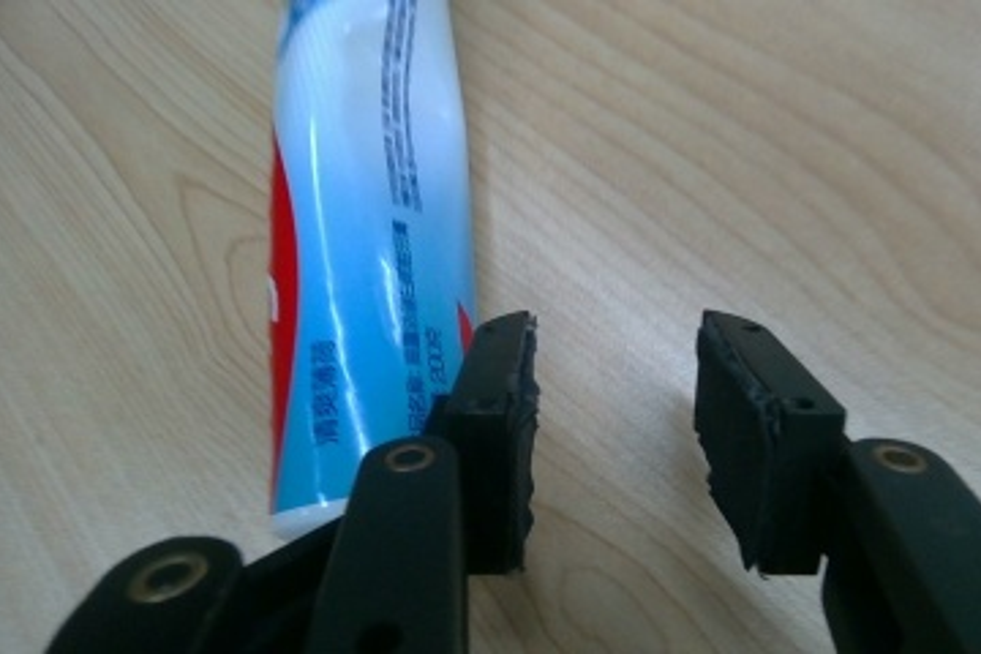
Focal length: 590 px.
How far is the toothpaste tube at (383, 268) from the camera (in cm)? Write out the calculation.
Actual size ≈ 4.1 cm
Opposite edges: (271, 268), (472, 268)
Size in pixels = 472 - 271 = 201 px
Distance = focal length · actual size / size in pixels = 590 · 4.1 / 201 = 12.0 cm
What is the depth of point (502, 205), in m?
0.152
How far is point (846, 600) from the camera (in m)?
0.067
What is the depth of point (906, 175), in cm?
14.3
